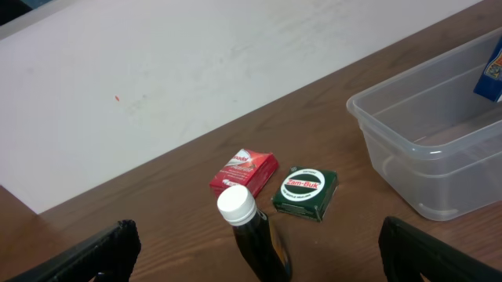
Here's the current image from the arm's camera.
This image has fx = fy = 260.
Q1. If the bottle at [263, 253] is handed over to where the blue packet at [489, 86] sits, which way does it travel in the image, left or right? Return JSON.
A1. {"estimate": "right"}

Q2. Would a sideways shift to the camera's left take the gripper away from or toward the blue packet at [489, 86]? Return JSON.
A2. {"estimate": "away from"}

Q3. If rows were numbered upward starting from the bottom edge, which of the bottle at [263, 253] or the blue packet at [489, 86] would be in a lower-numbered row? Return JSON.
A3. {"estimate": "the bottle"}

